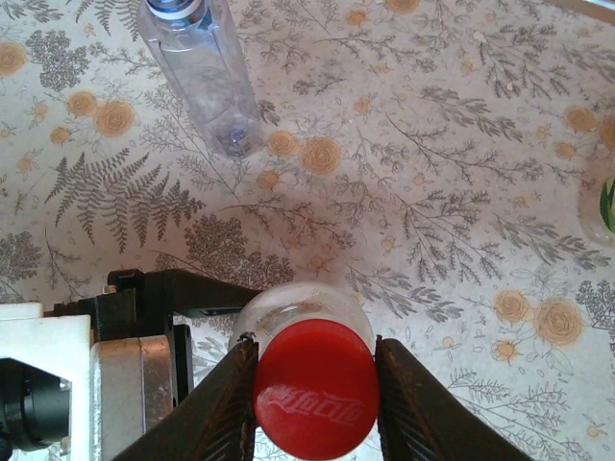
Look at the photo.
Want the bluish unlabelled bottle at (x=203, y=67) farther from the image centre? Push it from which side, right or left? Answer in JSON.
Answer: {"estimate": "right"}
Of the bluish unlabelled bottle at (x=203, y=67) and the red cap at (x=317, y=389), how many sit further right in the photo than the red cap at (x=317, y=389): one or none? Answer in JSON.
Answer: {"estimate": "none"}
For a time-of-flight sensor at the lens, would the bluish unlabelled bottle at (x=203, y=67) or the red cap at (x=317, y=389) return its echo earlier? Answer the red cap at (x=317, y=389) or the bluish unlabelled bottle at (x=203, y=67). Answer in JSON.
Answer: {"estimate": "the red cap"}
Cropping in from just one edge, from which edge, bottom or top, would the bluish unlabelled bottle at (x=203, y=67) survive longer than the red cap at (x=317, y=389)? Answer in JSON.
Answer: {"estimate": "bottom"}
